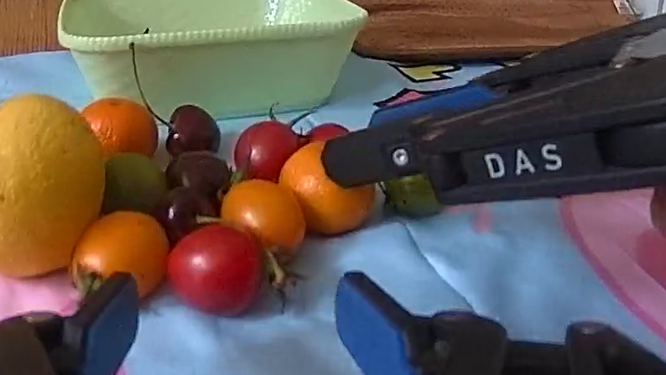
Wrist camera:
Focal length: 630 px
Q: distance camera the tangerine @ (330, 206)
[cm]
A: The depth is 23.1 cm.
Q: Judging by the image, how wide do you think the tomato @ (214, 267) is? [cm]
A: I'd put it at 3.1 cm.
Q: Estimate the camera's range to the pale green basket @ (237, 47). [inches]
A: About 12.5 in.
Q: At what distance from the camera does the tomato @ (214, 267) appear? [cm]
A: Around 19.3 cm.
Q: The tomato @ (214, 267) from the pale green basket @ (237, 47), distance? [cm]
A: Estimated: 15.2 cm.
